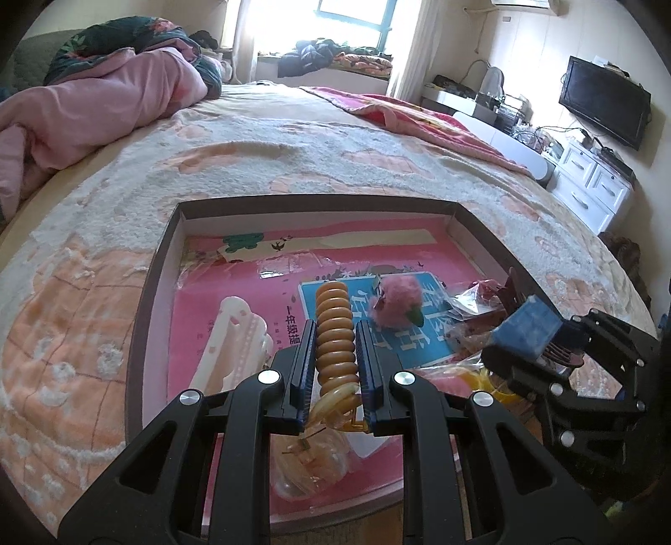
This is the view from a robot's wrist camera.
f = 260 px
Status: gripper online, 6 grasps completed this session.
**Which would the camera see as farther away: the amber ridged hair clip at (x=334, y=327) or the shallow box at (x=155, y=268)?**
the shallow box

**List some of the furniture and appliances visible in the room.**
Bed, white drawers, wall-mounted TV

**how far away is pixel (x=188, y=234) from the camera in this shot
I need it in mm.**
approximately 202 millimetres

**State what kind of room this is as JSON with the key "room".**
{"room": "bedroom"}

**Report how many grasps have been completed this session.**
The gripper has completed 6 grasps this session.

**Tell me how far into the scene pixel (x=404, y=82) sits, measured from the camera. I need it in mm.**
approximately 2096 millimetres

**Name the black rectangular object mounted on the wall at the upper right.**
It is a flat-screen television.

